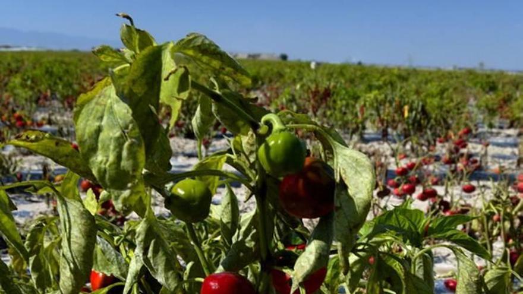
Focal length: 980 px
Before the grasp: does the green leaf seen at <113, 148> fit within a 3 cm grip aperture?
No

What is the distance between the camera and the plant stem seen at <198, 249>?
86.5 cm

Edge to edge, how wide is the green pepper seen at <281, 149>?
3.3 cm

Does the ripening red pepper seen at <309, 190> surpass 8 cm in width?
No

From end to end, how long is the green leaf seen at <113, 148>?
8.7 cm

I'd like to know the width of the plant stem seen at <198, 249>.
0.6 cm

What's the as-the-crow-flies distance from the ripening red pepper seen at <309, 190> to the green leaf seen at <113, 148>?
15.3 cm

Estimate depth: the green pepper seen at <281, 149>.
68.8 cm

